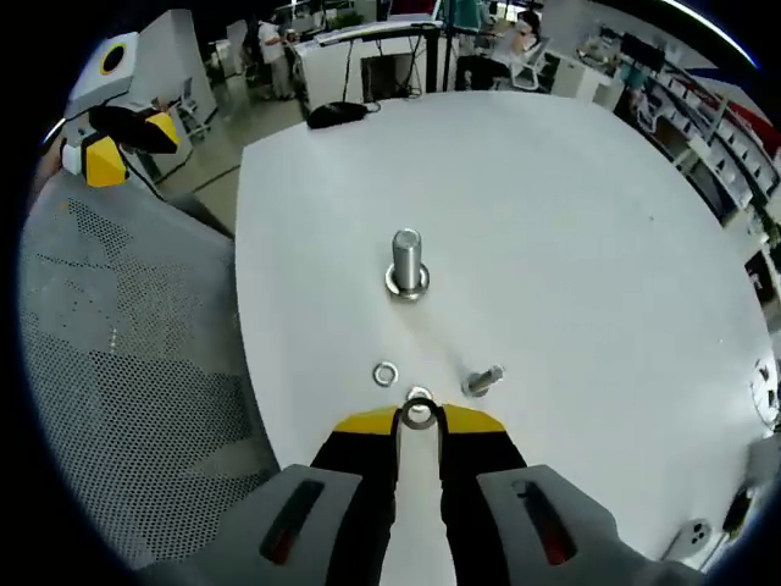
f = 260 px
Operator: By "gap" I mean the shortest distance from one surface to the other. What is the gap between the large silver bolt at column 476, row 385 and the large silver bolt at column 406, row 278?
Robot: 74 mm
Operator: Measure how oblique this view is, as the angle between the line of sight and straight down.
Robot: 28 deg
